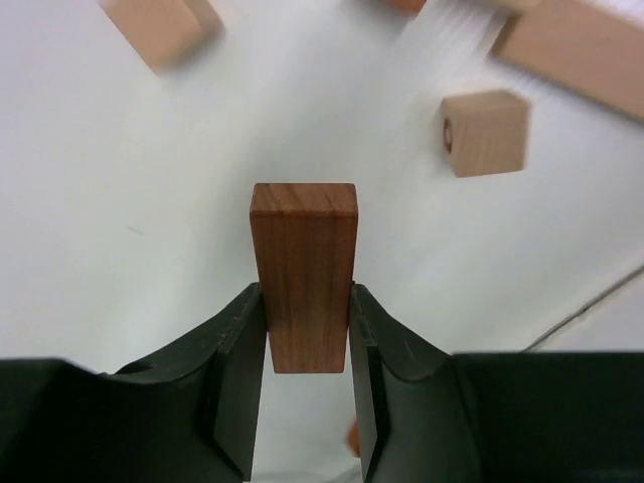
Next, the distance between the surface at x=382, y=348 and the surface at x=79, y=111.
0.206 meters

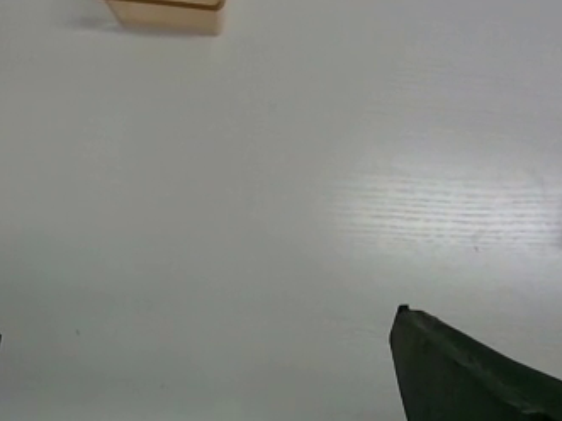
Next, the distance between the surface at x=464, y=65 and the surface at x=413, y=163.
0.077 meters

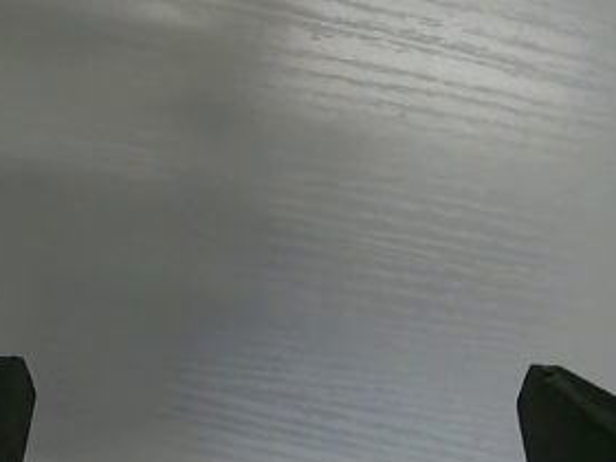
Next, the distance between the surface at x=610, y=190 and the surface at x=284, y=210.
0.092 meters

